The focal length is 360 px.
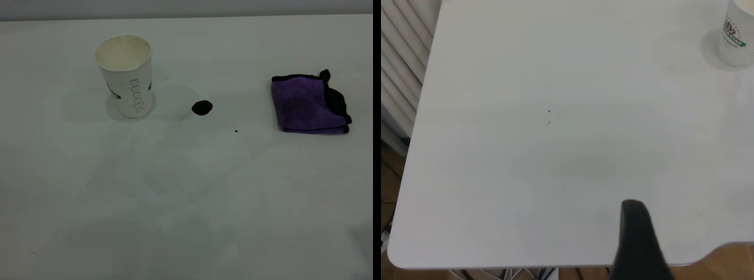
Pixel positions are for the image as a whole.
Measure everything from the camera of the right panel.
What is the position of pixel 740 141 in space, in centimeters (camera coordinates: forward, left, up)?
(51.1, -23.9, 0.5)

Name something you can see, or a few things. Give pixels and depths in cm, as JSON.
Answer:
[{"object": "cup", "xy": [738, 35], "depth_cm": 52.0}]

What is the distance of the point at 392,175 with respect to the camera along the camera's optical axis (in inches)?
56.51

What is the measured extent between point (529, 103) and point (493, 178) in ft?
0.440

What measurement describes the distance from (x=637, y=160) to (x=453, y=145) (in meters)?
0.271

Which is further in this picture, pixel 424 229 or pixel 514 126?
pixel 514 126

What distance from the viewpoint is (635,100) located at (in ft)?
1.809

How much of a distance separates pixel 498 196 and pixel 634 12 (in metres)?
0.395

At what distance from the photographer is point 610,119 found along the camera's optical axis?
53.9 centimetres

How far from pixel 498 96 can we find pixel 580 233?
254 millimetres

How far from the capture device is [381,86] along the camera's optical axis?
2.892 feet

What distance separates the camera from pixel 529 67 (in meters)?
0.592

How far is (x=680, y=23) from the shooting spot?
614 millimetres

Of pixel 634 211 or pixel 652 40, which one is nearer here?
pixel 634 211

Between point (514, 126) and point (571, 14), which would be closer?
point (514, 126)

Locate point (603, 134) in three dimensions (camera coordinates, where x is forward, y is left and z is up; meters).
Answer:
(0.528, -0.047, 0.015)

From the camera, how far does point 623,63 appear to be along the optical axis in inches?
23.01

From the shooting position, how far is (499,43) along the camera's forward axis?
24.38 inches
